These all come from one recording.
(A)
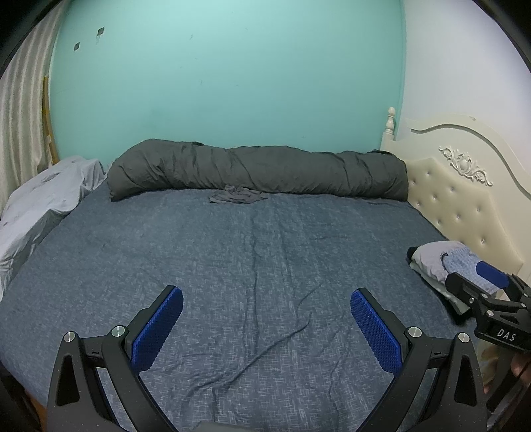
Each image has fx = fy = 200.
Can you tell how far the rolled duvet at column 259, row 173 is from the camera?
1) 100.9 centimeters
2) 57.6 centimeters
1
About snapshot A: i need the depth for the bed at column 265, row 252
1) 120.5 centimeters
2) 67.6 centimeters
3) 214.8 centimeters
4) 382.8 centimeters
2
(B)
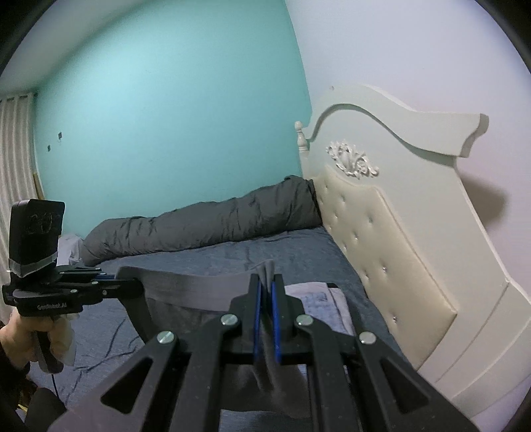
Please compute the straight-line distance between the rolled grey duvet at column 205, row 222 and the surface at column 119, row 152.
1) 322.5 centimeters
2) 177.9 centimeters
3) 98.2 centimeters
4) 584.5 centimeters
3
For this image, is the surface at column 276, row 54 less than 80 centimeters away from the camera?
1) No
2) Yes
1
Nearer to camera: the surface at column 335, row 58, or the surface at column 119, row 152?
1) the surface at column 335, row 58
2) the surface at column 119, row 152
1
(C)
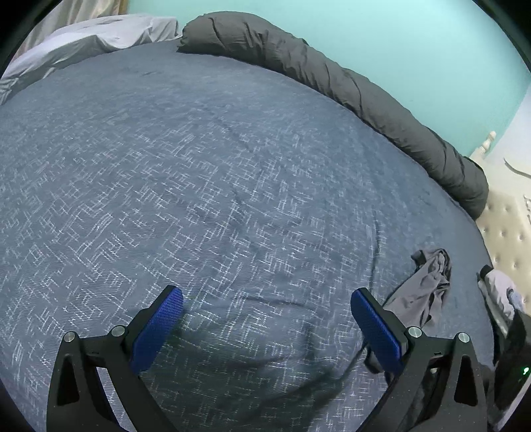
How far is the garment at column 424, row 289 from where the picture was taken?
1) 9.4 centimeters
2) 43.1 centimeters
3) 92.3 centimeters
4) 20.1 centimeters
4
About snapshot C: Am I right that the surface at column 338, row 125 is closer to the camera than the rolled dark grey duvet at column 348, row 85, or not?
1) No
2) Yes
2
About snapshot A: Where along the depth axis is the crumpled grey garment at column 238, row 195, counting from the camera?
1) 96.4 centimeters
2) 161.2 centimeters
1
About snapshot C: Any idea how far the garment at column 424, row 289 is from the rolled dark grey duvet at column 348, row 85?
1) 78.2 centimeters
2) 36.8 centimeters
1
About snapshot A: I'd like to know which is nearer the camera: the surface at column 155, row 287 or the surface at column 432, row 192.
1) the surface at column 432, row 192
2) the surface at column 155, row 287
2
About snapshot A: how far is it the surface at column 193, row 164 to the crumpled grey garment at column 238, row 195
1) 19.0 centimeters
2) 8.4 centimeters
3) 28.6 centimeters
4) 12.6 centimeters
3
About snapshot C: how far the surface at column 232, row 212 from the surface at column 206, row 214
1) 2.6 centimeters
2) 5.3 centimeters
1
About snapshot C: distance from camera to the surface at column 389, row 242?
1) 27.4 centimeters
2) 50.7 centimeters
1
